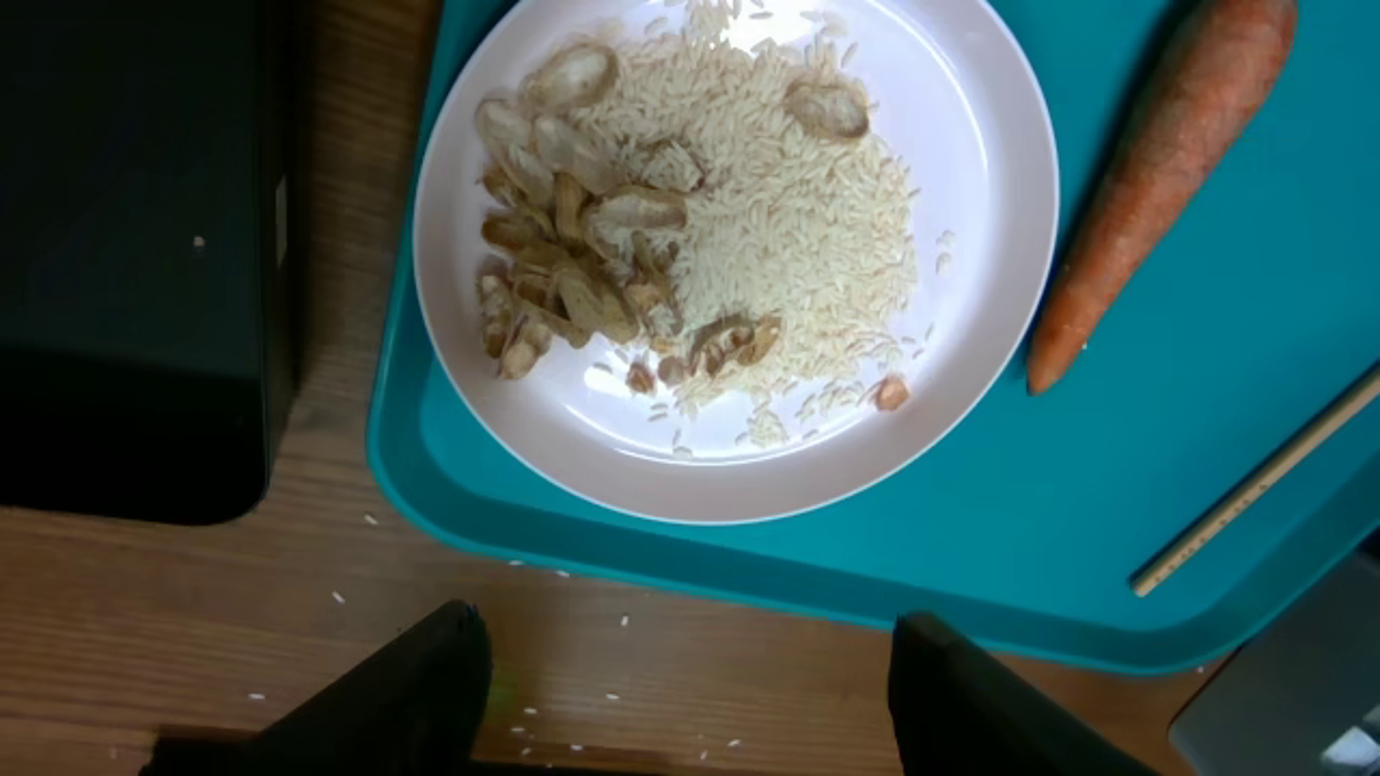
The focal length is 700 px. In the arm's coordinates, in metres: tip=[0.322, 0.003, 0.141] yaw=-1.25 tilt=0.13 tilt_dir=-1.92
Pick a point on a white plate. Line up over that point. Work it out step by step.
White plate: pixel (992, 324)
Going straight down, the gripper lands at: (645, 286)
Gap right in the picture ≈ 0.113 m
Gap up in the picture ≈ -0.021 m
Picture right, in the arm's axes = (cos(yaw), sin(yaw)) = (cos(-1.25), sin(-1.25)) = (0.315, -0.949)
Picture up, in the arm's axes = (-sin(yaw), cos(yaw)) = (0.949, 0.315)
Move = gap right × picture right + gap up × picture up = 0.113 × (0.315, -0.949) + (-0.021) × (0.949, 0.315) = (0.016, -0.114) m
Goal = tip + move = (0.322, 0.003) + (0.016, -0.114) = (0.338, -0.111) m
Length of the move = √(0.016² + (-0.114)²) = 0.115 m
Already lined up (within 0.02 m)? 0.115 ≥ 0.02, so no
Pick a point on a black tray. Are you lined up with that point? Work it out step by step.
Black tray: pixel (130, 240)
Going straight down, the gripper lands at: (645, 286)
Gap right in the picture ≈ -0.150 m
Gap up in the picture ≈ 0.010 m
Picture right, in the arm's axes = (cos(yaw), sin(yaw)) = (cos(-1.25), sin(-1.25)) = (0.315, -0.949)
Picture up, in the arm's axes = (-sin(yaw), cos(yaw)) = (0.949, 0.315)
Move = gap right × picture right + gap up × picture up = -0.150 × (0.315, -0.949) + 0.010 × (0.949, 0.315) = (-0.038, 0.145) m
Goal = tip + move = (0.322, 0.003) + (-0.038, 0.145) = (0.284, 0.148) m
Length of the move = √((-0.038)² + 0.145²) = 0.150 m
Lined up (within 0.02 m)? 0.150 ≥ 0.02, so no
